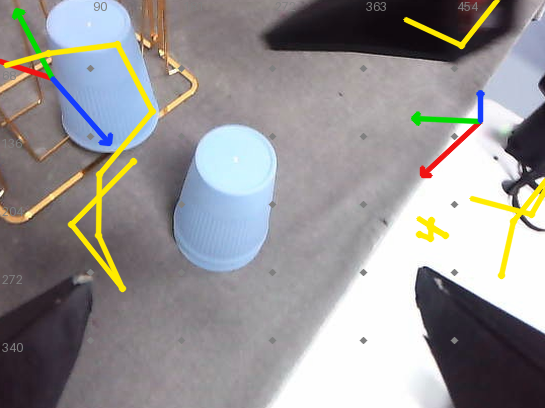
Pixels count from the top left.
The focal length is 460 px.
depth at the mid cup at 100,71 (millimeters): 329
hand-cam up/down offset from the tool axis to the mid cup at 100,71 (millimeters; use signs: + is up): 24
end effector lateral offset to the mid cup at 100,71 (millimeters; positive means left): 111
